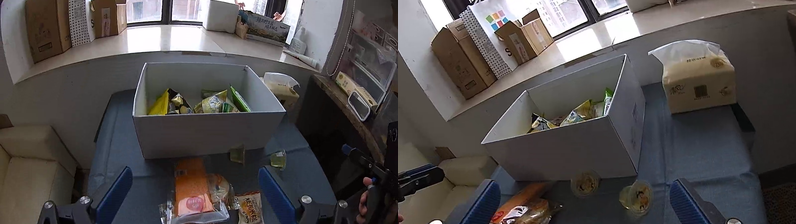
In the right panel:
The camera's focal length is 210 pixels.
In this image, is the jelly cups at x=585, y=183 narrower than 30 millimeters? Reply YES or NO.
NO

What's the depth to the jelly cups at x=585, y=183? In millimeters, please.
about 312 millimeters

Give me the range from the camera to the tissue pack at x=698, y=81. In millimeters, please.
about 303 millimeters

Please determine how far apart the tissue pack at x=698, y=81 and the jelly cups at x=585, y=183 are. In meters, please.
about 0.253 meters

